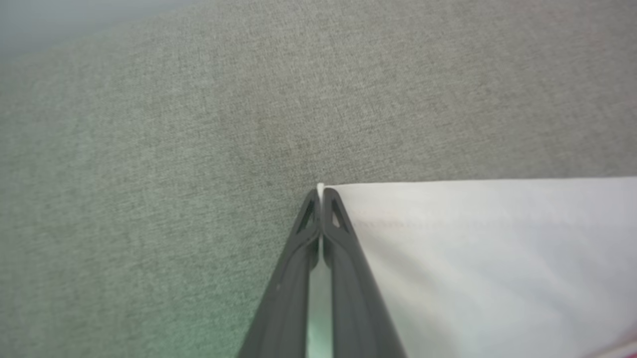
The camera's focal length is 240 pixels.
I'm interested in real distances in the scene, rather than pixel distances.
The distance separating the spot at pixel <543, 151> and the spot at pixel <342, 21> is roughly 103 mm.
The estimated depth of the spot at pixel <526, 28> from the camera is 109 mm.
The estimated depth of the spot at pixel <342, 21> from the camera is 110 mm.
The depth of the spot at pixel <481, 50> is 107 mm.
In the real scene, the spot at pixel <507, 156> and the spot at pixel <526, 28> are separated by 70 mm, point to point.
